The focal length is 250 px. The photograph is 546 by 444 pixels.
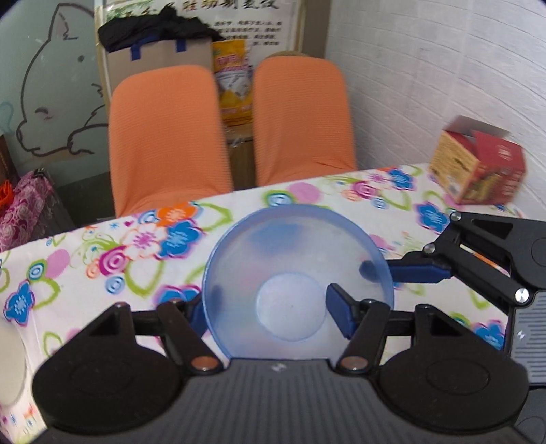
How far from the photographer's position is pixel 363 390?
49 mm

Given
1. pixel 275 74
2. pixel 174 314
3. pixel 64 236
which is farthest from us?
pixel 275 74

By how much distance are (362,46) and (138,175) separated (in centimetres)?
98.6

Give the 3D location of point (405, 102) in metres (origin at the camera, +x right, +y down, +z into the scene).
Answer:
(0.432, -0.431, 0.736)

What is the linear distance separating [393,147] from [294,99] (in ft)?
1.354

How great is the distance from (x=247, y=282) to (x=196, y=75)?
69.1 cm

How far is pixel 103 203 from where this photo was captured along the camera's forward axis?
4.012 ft

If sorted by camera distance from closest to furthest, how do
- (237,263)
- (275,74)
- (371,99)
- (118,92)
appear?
(237,263) < (118,92) < (275,74) < (371,99)

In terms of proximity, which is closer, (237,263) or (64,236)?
(237,263)

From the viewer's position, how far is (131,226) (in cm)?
33.4

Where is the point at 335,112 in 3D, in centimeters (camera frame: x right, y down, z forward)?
(19.4, -40.9, 83.1)

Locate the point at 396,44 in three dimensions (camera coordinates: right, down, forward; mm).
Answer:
(408, -646, 663)

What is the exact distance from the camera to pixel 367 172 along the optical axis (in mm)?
477

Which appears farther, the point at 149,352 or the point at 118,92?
the point at 118,92

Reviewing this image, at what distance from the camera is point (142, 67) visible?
2.304ft

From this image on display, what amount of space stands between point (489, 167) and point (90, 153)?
5.217ft

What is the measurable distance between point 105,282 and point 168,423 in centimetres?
30.5

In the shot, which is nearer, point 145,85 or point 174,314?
point 174,314

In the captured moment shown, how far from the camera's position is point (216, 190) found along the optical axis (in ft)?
2.460

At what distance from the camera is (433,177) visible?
49.0 cm

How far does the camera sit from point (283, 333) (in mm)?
139

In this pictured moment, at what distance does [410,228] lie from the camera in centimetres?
37.1

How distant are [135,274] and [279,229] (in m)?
0.232
